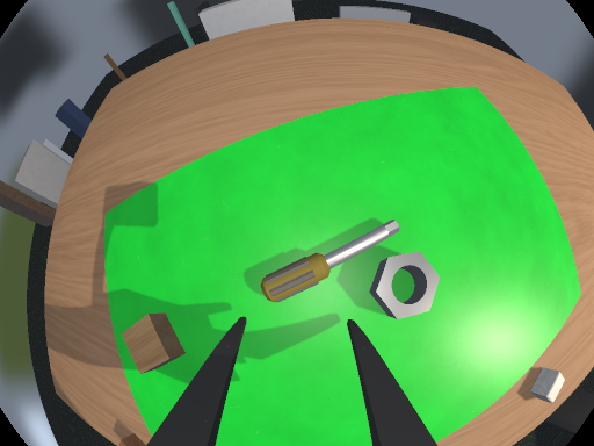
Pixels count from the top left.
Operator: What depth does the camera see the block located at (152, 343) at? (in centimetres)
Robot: The block located at (152, 343) sits 11.9 cm from the camera.
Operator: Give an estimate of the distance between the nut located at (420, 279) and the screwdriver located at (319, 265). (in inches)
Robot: Taking depth into account, the nut located at (420, 279) and the screwdriver located at (319, 265) are 2.7 in apart.
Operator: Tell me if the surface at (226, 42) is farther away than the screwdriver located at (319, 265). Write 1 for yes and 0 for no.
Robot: 1
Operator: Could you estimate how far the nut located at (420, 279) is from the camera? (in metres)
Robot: The distance between the lens and the nut located at (420, 279) is 0.123 m.
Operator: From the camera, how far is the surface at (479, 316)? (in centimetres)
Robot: The surface at (479, 316) sits 11.6 cm from the camera.
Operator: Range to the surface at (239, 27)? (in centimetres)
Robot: Relative to the camera, the surface at (239, 27) sits at a depth of 131.7 cm.
